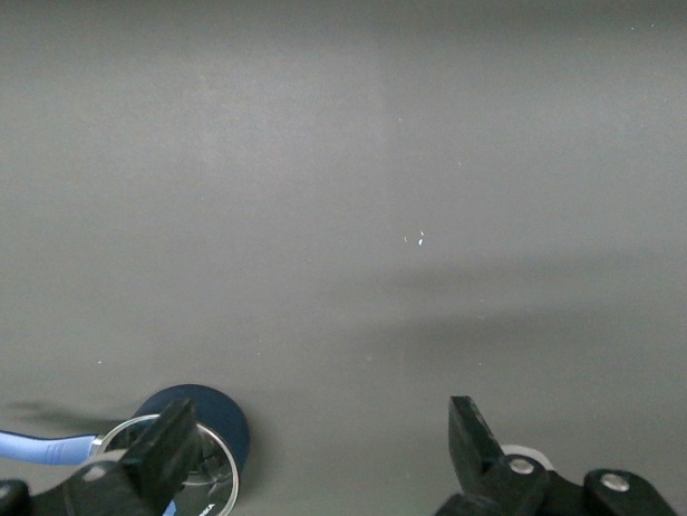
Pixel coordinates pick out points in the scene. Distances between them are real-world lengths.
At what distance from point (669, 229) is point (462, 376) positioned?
12.55 inches

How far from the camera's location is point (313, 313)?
553 mm

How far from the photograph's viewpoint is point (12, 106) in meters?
0.508

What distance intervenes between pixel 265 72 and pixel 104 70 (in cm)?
18.6

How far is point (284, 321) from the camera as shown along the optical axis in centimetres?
55.6

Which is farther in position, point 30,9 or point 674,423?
point 674,423

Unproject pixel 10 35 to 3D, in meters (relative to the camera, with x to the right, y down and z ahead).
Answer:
(-0.374, -0.250, 0.494)

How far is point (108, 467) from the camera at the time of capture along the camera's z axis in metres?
0.108

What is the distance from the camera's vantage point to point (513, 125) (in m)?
0.506

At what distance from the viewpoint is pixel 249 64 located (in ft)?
1.631

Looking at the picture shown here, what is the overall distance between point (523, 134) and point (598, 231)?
0.156m

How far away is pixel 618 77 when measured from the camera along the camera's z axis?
1.621ft

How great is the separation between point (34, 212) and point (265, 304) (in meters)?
0.303

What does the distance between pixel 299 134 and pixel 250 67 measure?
9.2 centimetres

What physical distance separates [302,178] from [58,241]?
1.031ft

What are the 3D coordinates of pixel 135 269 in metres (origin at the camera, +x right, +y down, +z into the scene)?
(-0.261, 0.015, 0.544)

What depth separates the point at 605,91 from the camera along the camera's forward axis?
1.632 feet

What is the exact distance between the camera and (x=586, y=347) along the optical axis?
559 mm

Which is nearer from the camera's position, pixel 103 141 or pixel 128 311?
pixel 103 141

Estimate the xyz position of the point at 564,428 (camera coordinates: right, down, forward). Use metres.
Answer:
(0.305, 0.234, 0.582)

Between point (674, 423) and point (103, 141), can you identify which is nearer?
point (103, 141)
